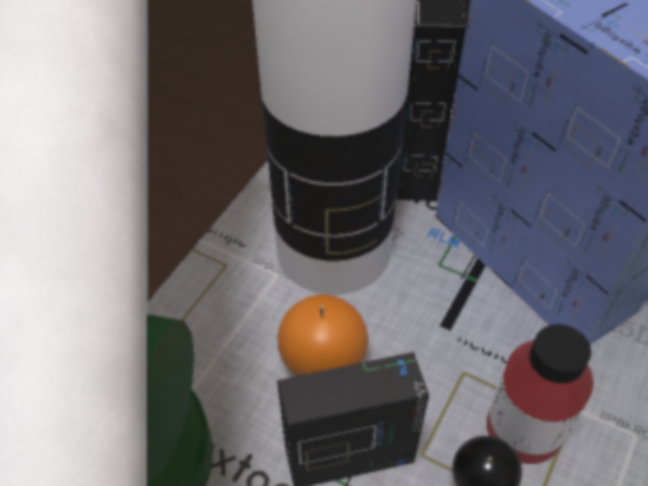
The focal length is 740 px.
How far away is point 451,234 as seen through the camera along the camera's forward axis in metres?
0.579

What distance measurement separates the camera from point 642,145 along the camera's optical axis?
1.258 feet

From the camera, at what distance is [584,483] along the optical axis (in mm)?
451

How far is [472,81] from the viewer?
47.6 centimetres

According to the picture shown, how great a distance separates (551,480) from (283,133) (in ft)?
0.874

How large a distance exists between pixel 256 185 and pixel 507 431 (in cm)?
28.8

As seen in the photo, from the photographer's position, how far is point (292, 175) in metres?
0.460

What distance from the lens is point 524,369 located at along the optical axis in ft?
1.348

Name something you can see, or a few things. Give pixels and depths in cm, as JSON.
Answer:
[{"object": "ball", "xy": [487, 470], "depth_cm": 41.6}, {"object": "box", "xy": [586, 132], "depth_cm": 41.2}]

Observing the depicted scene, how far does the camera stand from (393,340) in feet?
1.698

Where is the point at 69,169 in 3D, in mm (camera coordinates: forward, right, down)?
(217, -75, -22)

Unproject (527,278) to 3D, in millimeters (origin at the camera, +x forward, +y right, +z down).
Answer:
(520, 142, 25)

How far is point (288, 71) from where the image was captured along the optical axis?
0.399 meters
